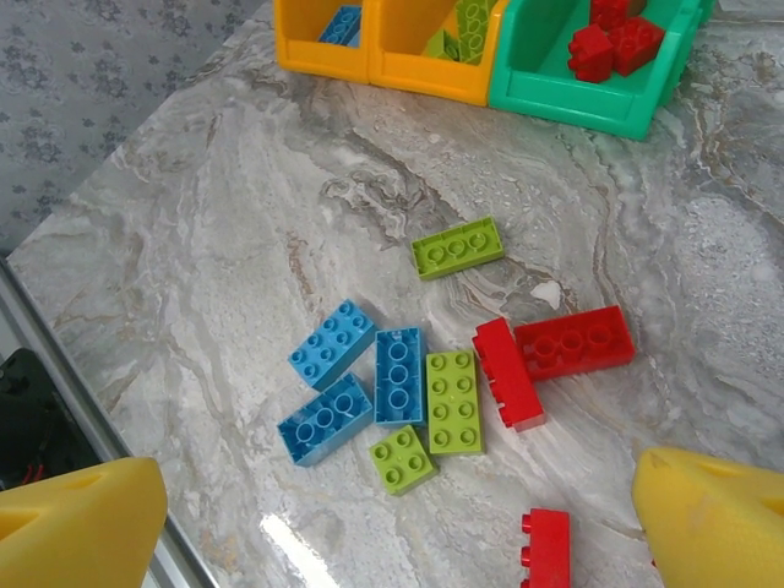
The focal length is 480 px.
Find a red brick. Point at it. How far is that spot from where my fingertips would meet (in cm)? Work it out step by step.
Where the fingertips would meet: at (399, 475), depth ≈ 9.3 cm
Red brick: at (546, 551), depth ≈ 23.9 cm
Forward = object depth - fingertip depth = 23.9 - 9.3 = 14.6 cm
Right of the fingertips ≈ 7.6 cm
Down from the fingertips ≈ 9.4 cm
Distance = sqrt(forward^2 + right^2 + down^2) = sqrt(14.6^2 + 7.6^2 + 9.4^2) = 19.0 cm
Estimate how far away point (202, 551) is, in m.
0.328
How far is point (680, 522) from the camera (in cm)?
8.0
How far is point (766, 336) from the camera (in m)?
0.276
